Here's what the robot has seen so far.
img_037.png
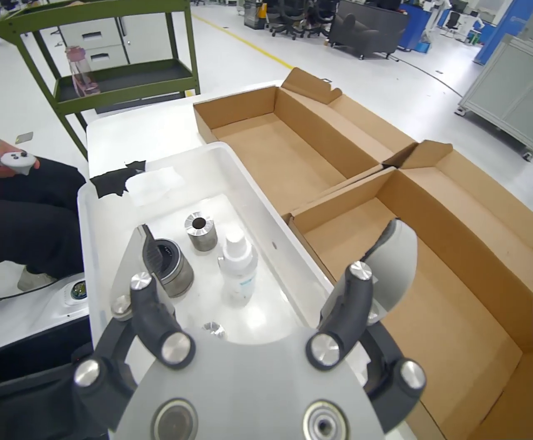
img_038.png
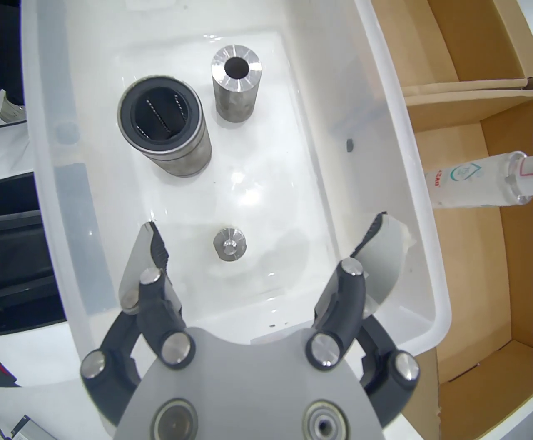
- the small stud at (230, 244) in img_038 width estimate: 2.3 cm
